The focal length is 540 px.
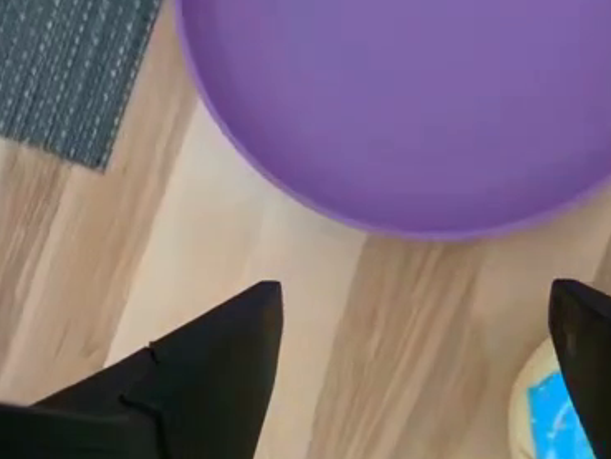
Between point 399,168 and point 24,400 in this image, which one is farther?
point 24,400

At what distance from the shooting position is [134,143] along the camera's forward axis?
0.782 feet

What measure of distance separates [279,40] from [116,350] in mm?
149

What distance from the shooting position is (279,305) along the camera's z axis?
0.108m

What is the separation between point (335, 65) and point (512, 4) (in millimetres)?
73

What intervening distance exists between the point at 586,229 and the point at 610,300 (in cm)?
12.7

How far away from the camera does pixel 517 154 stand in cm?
19.3

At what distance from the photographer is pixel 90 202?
0.244 m

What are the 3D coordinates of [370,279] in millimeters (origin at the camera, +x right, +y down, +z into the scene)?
(27, 20, 220)

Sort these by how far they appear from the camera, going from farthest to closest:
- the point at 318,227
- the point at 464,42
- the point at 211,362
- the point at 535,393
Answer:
the point at 318,227
the point at 464,42
the point at 535,393
the point at 211,362

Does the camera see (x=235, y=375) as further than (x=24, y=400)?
No

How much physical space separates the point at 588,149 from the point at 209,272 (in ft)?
0.520

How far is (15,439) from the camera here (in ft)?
0.140

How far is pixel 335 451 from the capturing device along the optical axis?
227 mm

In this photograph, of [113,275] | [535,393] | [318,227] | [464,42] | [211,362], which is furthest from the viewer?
[113,275]

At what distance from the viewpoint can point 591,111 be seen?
185mm

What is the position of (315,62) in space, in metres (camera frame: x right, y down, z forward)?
(0.004, -0.066, 0.213)

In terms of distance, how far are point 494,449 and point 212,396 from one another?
177 millimetres

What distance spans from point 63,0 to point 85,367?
159mm

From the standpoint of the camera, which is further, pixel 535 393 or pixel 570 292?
pixel 535 393

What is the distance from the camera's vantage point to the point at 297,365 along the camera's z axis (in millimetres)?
229

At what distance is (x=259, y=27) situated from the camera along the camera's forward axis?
0.214 meters

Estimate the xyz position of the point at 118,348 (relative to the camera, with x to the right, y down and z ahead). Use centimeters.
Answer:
(-8.0, 5.2, 24.5)
